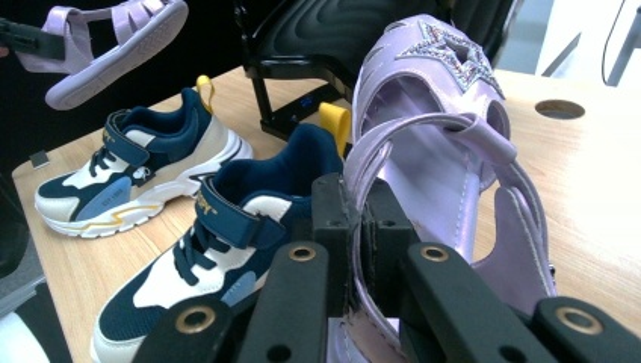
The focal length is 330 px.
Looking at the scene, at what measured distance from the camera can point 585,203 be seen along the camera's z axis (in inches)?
10.89

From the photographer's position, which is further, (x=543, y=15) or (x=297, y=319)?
(x=543, y=15)

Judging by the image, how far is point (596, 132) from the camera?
34.6 centimetres

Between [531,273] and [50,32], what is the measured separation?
0.417m

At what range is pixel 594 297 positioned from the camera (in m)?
0.217

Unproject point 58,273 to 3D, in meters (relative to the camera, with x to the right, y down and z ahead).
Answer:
(-0.246, 0.087, 0.307)

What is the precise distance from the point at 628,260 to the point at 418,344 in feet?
0.857

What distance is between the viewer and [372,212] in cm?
8.7

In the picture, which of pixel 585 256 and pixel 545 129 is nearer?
pixel 585 256

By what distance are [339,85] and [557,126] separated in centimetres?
25.8

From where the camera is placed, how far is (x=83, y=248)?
1.071ft

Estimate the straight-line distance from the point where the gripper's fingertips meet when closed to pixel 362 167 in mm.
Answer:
13

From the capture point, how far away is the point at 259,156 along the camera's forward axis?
40.7 cm

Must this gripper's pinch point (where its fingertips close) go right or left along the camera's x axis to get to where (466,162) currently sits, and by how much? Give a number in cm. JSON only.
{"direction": "right", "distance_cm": 4.8}

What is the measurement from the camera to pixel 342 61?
0.302 metres

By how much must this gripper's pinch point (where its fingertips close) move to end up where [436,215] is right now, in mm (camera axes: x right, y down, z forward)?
(34, 6, 9)

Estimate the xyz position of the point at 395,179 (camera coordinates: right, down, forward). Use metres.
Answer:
(0.029, -0.001, 0.127)

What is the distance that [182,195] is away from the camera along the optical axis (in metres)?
0.368

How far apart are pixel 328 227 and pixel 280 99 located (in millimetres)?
476

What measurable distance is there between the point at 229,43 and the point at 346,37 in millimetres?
486

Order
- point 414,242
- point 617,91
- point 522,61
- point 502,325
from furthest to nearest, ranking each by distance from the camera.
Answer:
point 522,61, point 617,91, point 414,242, point 502,325

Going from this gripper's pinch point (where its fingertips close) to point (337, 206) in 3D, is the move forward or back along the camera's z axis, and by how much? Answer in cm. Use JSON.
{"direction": "back", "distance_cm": 2.3}

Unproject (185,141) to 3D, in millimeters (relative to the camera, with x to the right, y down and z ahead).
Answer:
(-131, -39, 319)

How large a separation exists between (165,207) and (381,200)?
0.323 m

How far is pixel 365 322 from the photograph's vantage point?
8.5 cm

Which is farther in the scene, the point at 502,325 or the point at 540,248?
the point at 540,248

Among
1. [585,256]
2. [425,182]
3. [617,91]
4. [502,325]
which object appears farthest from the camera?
[617,91]
